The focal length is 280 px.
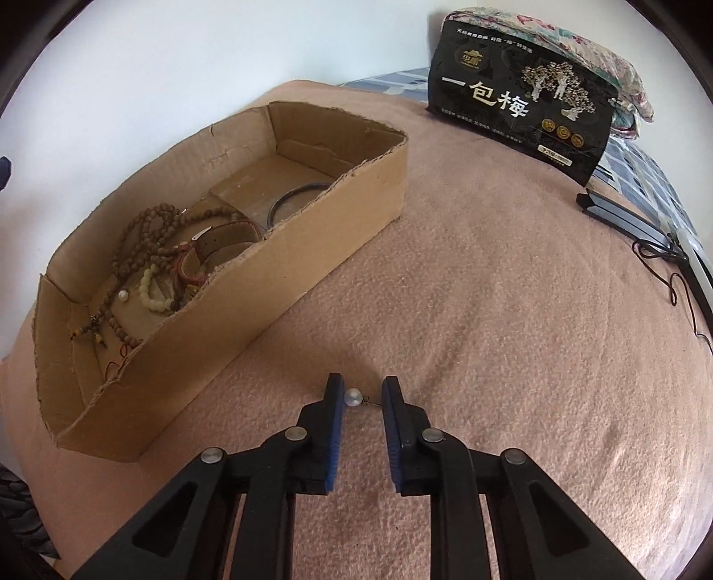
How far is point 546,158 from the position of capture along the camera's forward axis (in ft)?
0.77

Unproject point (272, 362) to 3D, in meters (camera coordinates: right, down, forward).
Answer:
(-0.044, 0.027, 0.136)

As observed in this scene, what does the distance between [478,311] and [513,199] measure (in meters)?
0.13

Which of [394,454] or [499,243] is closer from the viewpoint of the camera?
[394,454]

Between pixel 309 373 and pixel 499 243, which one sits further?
pixel 499 243

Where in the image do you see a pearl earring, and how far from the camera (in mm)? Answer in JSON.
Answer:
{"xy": [354, 397], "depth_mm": 123}

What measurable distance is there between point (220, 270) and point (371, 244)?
107 millimetres

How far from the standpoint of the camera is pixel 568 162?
219mm

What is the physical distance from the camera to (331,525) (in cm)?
9.4

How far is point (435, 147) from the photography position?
0.798 feet

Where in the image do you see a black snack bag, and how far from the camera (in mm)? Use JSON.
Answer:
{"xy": [522, 103], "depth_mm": 211}

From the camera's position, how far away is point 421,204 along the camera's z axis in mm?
195

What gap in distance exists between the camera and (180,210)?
198 millimetres

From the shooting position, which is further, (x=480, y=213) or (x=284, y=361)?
(x=480, y=213)

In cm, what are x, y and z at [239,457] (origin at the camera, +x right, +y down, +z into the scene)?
(-3.7, 4.6, 7.1)

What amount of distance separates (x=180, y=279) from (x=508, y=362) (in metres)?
0.19

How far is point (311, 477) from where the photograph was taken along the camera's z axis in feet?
0.21

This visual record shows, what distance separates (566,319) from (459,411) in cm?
10.0

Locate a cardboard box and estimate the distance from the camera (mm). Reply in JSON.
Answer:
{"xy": [348, 219], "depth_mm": 136}

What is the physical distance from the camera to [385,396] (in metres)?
0.11
